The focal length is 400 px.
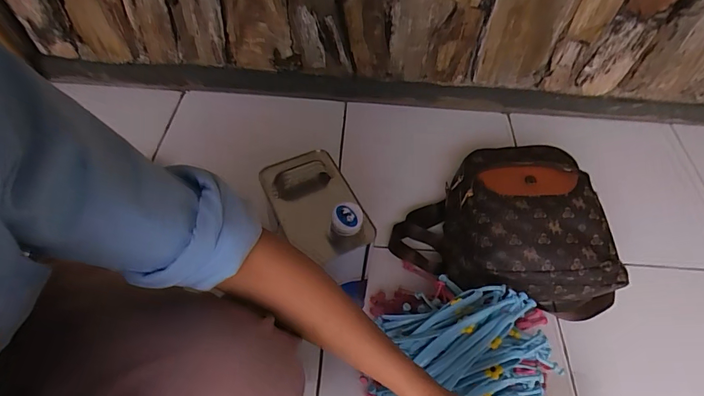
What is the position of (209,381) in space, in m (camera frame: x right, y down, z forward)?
(-0.093, 0.119, 0.260)

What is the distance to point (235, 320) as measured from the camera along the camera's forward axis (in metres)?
0.291

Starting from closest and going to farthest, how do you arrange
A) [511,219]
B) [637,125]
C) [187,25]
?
[511,219], [187,25], [637,125]

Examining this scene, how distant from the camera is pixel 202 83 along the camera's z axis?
92.1 centimetres

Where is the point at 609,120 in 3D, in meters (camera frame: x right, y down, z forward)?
(0.607, -0.182, 0.941)

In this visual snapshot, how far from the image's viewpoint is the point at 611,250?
0.596 m

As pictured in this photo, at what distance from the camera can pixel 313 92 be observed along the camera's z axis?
942 mm

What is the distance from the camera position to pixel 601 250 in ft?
1.955

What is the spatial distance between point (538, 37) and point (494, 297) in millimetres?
551

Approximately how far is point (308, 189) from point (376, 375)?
267 mm

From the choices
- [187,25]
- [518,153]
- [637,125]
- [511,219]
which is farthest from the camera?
[637,125]

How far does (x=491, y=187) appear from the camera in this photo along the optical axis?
66.5 centimetres

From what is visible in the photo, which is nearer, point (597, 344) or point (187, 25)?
point (597, 344)

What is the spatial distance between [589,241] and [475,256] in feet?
0.550

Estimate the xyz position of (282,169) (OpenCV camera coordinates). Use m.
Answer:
(-0.096, -0.038, 0.545)

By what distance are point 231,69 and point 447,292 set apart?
66.8cm

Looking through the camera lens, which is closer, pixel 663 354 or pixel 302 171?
pixel 302 171

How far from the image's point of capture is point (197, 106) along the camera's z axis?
3.114ft

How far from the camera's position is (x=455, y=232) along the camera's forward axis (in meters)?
0.683

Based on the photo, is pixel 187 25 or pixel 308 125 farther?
pixel 308 125

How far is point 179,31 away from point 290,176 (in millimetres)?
532

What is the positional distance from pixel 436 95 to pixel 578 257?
0.498 m

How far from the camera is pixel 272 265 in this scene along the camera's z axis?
12.00 inches
